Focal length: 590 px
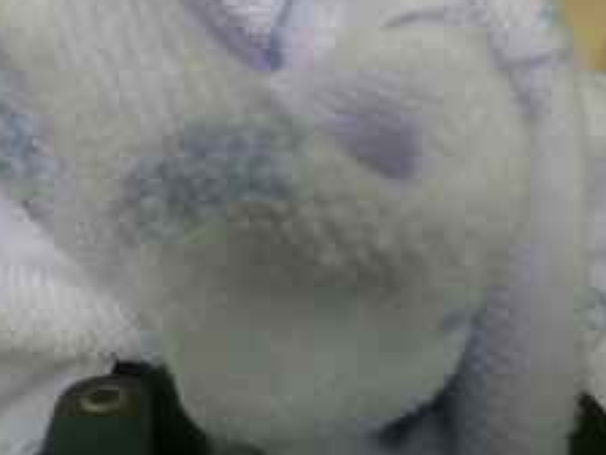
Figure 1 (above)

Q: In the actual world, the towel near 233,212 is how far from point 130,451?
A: 0.029m
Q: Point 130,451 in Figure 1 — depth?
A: 0.062m
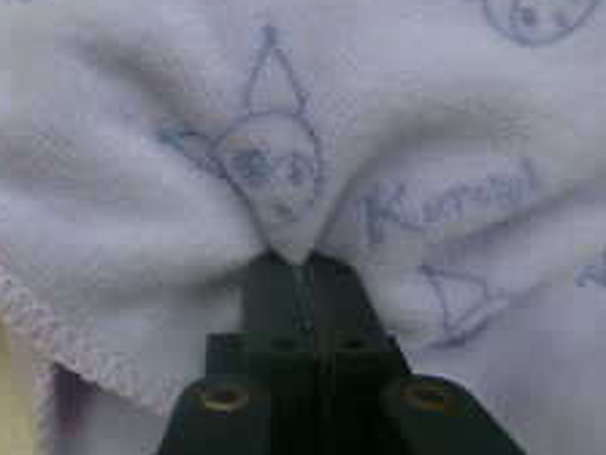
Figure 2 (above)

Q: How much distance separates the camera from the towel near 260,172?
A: 0.098m
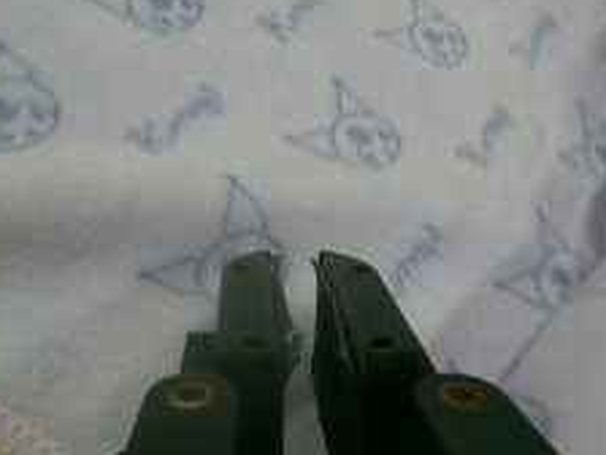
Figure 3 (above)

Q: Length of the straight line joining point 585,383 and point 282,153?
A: 0.092m
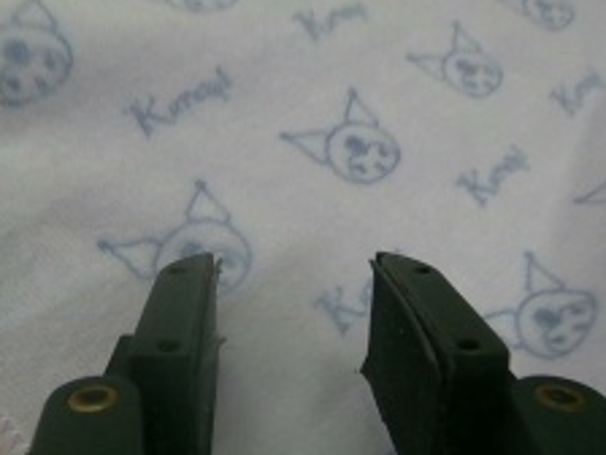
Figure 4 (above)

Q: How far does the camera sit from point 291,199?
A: 0.140m
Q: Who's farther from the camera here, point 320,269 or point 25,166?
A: point 320,269
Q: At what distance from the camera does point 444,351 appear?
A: 0.074m
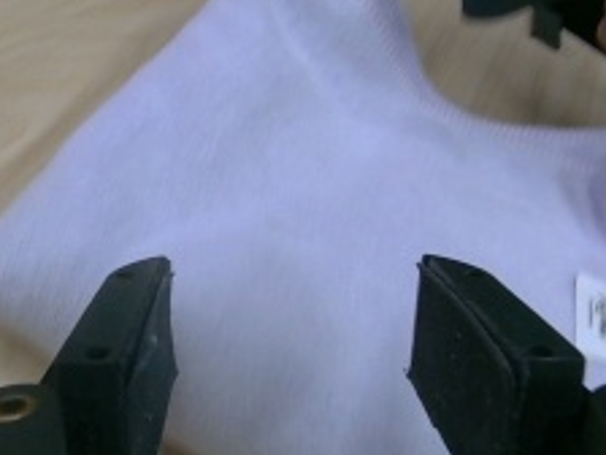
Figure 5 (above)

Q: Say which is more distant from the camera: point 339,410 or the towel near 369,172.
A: the towel near 369,172
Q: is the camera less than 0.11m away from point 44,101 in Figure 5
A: no
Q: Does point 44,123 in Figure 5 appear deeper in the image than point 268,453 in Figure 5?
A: yes
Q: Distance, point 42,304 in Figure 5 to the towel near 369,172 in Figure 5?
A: 0.124m
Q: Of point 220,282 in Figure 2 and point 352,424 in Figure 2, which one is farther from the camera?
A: point 220,282 in Figure 2
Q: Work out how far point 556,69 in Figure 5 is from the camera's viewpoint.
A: 0.363m
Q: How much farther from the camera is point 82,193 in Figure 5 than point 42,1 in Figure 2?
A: 0.054m
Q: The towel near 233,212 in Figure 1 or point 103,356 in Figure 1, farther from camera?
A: point 103,356 in Figure 1
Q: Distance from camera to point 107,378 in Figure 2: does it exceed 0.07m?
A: yes
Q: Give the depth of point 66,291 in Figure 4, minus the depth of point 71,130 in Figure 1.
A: 0.037m
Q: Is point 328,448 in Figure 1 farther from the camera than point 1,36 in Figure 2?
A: no
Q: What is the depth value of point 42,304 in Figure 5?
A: 0.136m
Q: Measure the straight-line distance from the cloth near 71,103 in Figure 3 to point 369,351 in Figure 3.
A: 0.087m
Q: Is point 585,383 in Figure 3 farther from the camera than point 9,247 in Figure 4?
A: yes
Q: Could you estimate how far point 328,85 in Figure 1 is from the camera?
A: 0.065m
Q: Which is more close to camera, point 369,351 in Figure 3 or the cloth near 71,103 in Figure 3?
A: point 369,351 in Figure 3
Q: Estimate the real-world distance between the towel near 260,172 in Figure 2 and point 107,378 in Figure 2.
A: 0.041m
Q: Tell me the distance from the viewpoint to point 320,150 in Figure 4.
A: 0.158m
